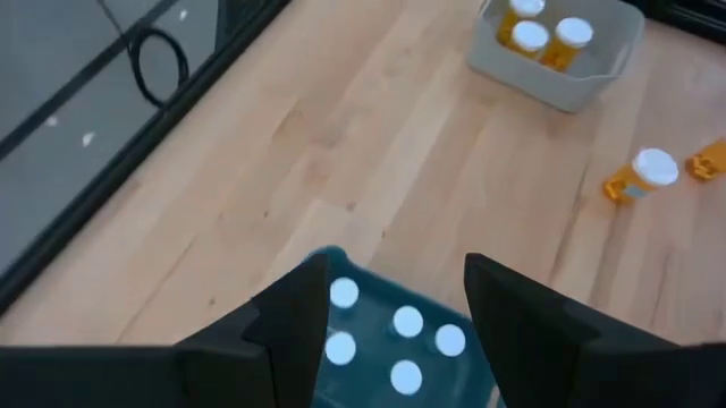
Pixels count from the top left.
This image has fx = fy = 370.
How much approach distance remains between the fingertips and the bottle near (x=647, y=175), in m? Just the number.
0.291
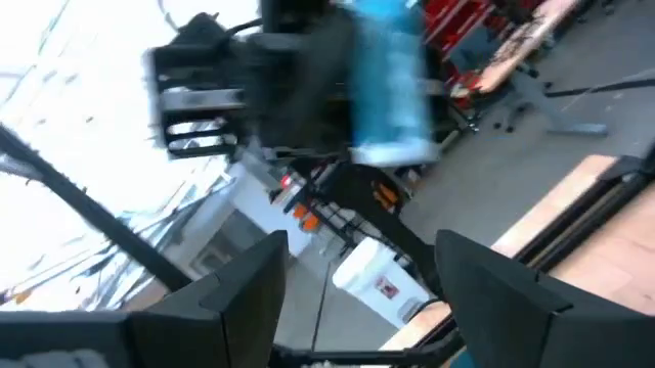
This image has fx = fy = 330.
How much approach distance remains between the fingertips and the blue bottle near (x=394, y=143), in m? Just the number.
0.024
